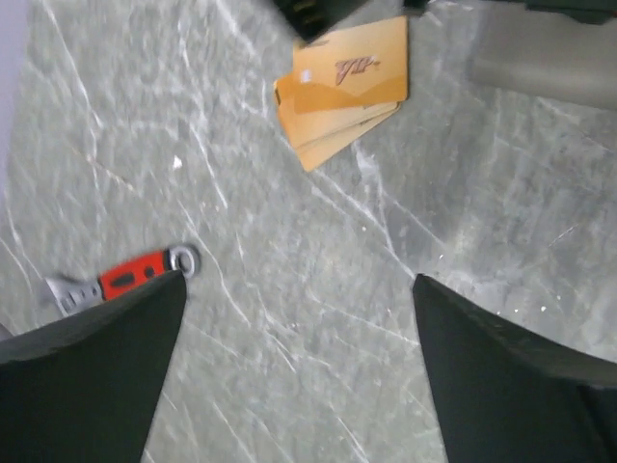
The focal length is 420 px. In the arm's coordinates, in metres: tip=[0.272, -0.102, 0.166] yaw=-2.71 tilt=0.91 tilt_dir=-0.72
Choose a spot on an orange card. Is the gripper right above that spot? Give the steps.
Orange card: pixel (351, 65)
Going straight down, the gripper lands at: (411, 244)
Error right in the image: about -0.042 m
Error up in the image: about 0.123 m
Image right, in the arm's axes = (cos(yaw), sin(yaw)) = (cos(-2.71), sin(-2.71)) = (-0.908, -0.418)
Image up, in the arm's axes = (-sin(yaw), cos(yaw)) = (0.418, -0.908)
Move = error right * image right + error up * image up = -0.042 * (-0.908, -0.418) + 0.123 * (0.418, -0.908) = (0.090, -0.094) m
New position = tip + move = (0.272, -0.102) + (0.090, -0.094) = (0.362, -0.196) m
Distance to move = sqrt(0.090^2 + (-0.094)^2) = 0.130 m
Lined up (within 0.02 m)? 0.130 >= 0.02, so no
